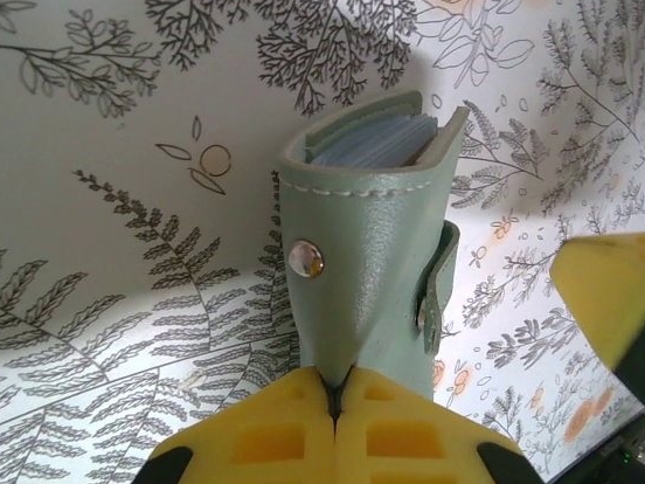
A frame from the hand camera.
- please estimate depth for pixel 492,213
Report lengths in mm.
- 176 millimetres.
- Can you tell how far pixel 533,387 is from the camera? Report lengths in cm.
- 26.8 centimetres.
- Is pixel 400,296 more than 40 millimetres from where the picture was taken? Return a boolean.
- True
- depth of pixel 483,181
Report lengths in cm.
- 16.5 centimetres.
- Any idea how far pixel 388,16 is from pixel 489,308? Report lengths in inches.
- 5.3 inches.
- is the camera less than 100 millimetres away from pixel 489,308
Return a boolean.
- False
